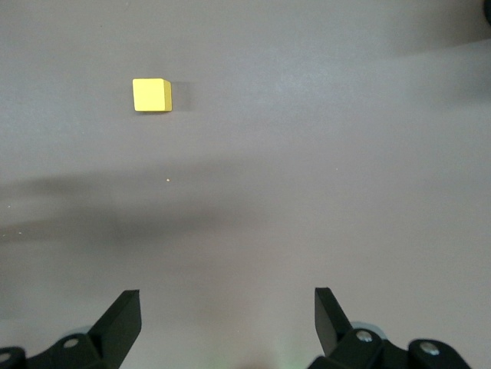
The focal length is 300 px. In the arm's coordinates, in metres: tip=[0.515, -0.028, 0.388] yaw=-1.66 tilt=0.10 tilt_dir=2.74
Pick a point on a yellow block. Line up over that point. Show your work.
Yellow block: at (153, 94)
Going straight down, the gripper lands at: (245, 174)
Gap right in the picture ≈ -0.144 m
Gap up in the picture ≈ 0.139 m
Picture right, in the arm's axes = (cos(yaw), sin(yaw)) = (cos(-1.66), sin(-1.66)) = (-0.089, -0.996)
Picture up, in the arm's axes = (-sin(yaw), cos(yaw)) = (0.996, -0.089)
Move = gap right × picture right + gap up × picture up = -0.144 × (-0.089, -0.996) + 0.139 × (0.996, -0.089) = (0.151, 0.131) m
Goal = tip + move = (0.515, -0.028) + (0.151, 0.131) = (0.666, 0.103) m
Length of the move = √(0.151² + 0.131²) = 0.200 m
Lined up to begin with (within 0.02 m)? 0.200 ≥ 0.02, so no
